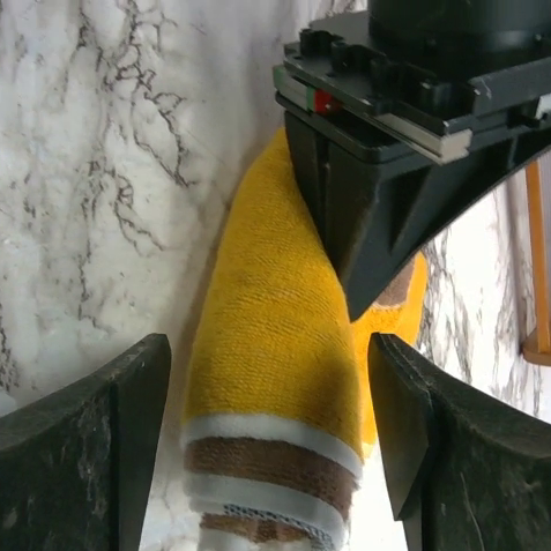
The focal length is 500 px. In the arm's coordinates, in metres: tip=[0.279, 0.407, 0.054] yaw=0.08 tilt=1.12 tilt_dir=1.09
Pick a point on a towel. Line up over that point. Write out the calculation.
Towel: at (277, 421)
Spot straight below the gripper: (270, 342)
Gap right in the picture ≈ -0.008 m
Gap up in the picture ≈ -0.020 m
Picture right, in the arm's axes = (cos(yaw), sin(yaw)) = (cos(0.08), sin(0.08)) = (0.997, 0.080)
Picture up, in the arm's axes = (-sin(yaw), cos(yaw)) = (-0.080, 0.997)
Move = gap right × picture right + gap up × picture up = -0.008 × (0.997, 0.080) + (-0.020) × (-0.080, 0.997) = (-0.006, -0.021) m
Target = tip + move = (0.279, 0.407) + (-0.006, -0.021) = (0.273, 0.386) m
Length of the move = √((-0.006)² + (-0.021)²) = 0.022 m
Lined up before moving (within 0.02 m)? 0.022 ≥ 0.02, so no
